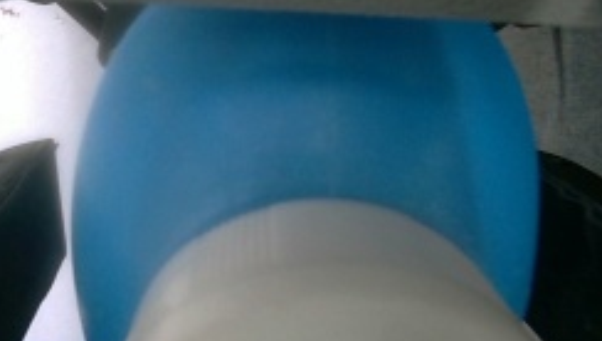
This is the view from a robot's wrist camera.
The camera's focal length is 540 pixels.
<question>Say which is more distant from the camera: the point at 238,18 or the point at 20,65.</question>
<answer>The point at 20,65.</answer>
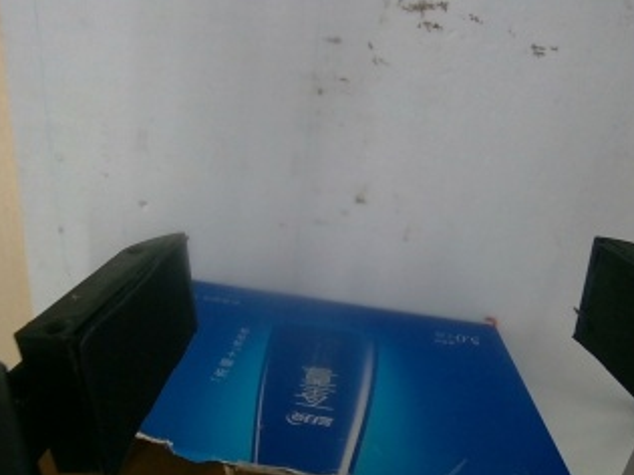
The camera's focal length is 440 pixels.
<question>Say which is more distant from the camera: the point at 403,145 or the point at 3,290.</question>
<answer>The point at 3,290.</answer>
